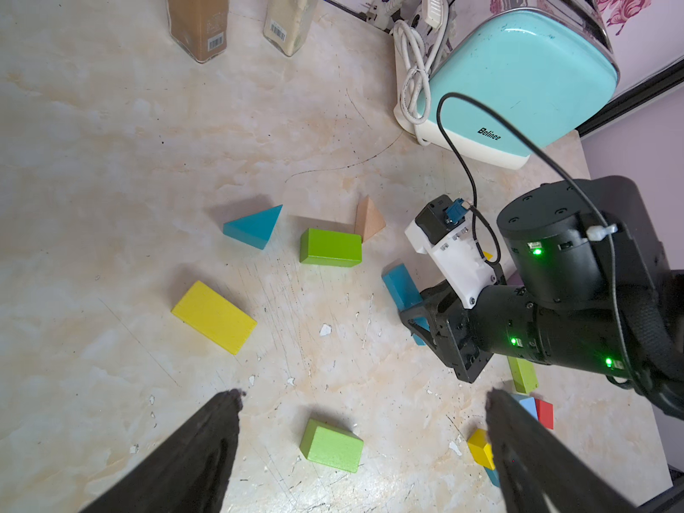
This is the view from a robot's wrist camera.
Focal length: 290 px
(1) Is it the point at (97, 306) or the point at (90, 35) that's farther from the camera?
A. the point at (90, 35) B. the point at (97, 306)
Solution: A
(2) How much further away from here is the point at (372, 97) than the point at (217, 410)?
A. 0.473 metres B. 0.710 metres C. 0.315 metres
Solution: C
(3) Nearer to camera: the point at (113, 140), or the point at (668, 322)?
A. the point at (113, 140) B. the point at (668, 322)
Solution: B
